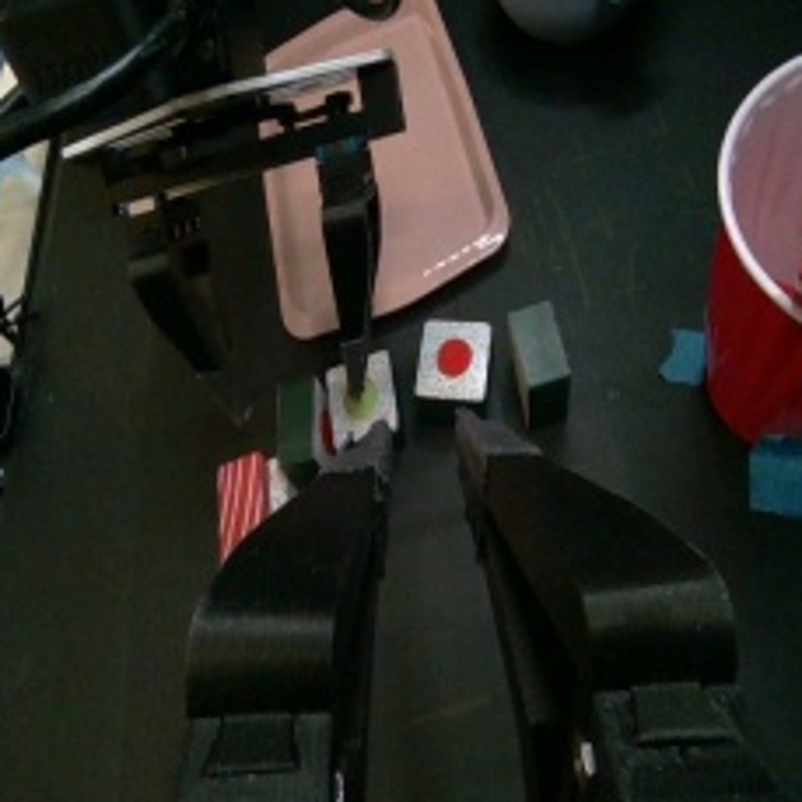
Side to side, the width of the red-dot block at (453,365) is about 3.8 cm.
